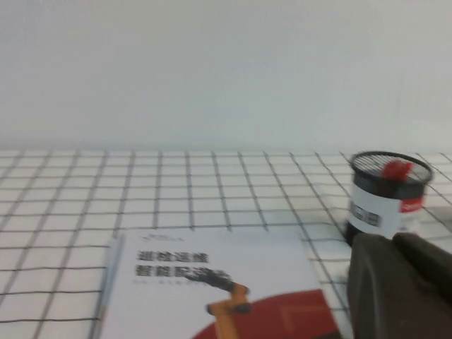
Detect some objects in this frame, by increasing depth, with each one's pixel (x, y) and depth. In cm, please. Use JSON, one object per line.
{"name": "red object", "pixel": [304, 314], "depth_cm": 40.9}
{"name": "red object", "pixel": [397, 169], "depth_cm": 45.3}
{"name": "red object", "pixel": [409, 205], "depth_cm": 47.3}
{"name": "black mesh pen holder", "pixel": [381, 205], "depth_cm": 47.8}

